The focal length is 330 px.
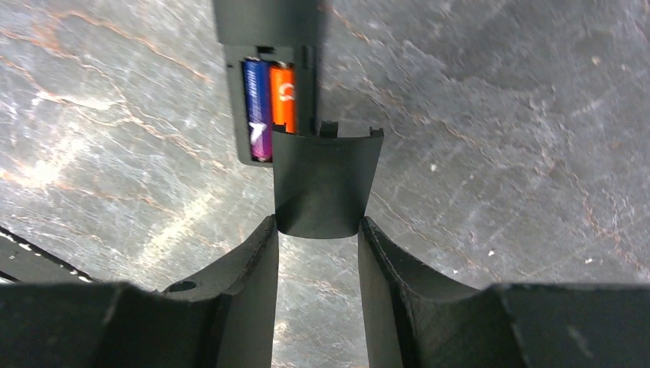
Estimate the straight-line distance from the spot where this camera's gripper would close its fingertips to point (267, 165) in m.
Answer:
0.04

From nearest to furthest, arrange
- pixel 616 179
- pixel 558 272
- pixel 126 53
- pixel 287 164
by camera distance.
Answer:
pixel 287 164 < pixel 126 53 < pixel 616 179 < pixel 558 272

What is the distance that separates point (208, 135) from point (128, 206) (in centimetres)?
7.3

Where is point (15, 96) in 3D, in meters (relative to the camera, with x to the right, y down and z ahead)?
(-0.144, -0.042, 0.154)

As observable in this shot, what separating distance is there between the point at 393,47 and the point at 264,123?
6.2cm

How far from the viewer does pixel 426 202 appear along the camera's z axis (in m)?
0.18

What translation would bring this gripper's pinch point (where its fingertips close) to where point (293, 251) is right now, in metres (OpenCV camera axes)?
(-0.017, 0.023, 0.052)

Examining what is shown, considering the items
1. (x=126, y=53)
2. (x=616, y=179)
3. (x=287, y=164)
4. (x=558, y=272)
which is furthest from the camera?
(x=558, y=272)

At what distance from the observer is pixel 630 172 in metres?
0.16

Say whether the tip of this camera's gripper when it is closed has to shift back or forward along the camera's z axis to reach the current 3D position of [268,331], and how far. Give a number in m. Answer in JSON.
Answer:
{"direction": "back", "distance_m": 0.044}

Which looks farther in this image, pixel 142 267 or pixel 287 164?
pixel 142 267

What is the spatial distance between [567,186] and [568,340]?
0.550ft

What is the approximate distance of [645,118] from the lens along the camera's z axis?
5.65 inches

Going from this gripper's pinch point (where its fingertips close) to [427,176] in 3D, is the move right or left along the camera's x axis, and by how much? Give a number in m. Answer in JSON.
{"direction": "right", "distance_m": 0.054}

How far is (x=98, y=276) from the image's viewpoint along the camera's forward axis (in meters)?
0.23

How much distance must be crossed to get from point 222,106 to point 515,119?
0.434ft

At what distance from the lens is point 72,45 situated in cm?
14.0

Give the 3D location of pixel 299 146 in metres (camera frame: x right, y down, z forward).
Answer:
(-0.008, -0.013, 0.112)

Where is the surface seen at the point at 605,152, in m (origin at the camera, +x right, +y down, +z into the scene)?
(0.132, -0.015, 0.153)

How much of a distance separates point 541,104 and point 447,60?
0.05 m

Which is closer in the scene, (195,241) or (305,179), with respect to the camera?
(305,179)

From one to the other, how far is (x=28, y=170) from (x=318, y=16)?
0.18m

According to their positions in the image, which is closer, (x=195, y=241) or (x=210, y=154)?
(x=210, y=154)

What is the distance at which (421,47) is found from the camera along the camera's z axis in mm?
133

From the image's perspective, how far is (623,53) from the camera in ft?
0.42

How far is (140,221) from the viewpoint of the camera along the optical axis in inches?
7.64

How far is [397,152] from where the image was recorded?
0.16 meters
